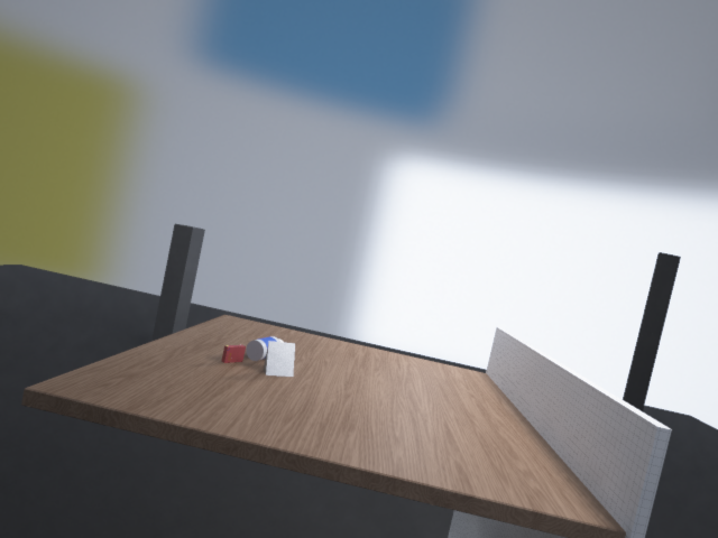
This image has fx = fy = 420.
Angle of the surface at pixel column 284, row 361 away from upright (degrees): 24°
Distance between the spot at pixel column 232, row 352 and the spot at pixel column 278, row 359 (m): 0.113 m
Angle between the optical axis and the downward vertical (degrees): 88°
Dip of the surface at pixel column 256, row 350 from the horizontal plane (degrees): 89°
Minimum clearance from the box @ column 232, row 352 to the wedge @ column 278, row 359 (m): 0.065 m
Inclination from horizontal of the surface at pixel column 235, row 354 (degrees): 90°
